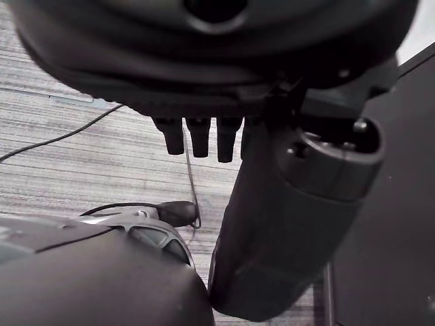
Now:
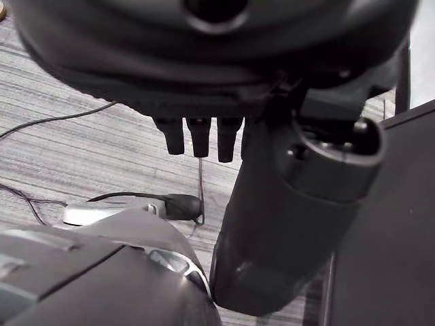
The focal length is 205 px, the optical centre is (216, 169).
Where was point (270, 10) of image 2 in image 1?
on the gripper
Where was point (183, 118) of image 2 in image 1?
on the gripper
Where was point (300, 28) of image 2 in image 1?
on the gripper
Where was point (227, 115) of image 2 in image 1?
on the gripper
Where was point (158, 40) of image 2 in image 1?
on the gripper
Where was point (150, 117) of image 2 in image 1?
on the gripper
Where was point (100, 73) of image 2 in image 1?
on the gripper
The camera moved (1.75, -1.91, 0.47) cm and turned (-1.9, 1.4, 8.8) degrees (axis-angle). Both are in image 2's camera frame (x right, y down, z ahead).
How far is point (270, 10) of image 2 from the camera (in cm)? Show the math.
In image 1: it moves with the camera, so can't triangulate
Estimated depth ≈ 3.8 cm
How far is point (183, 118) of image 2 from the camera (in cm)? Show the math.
In image 1: it moves with the camera, so can't triangulate
Estimated depth ≈ 7.3 cm
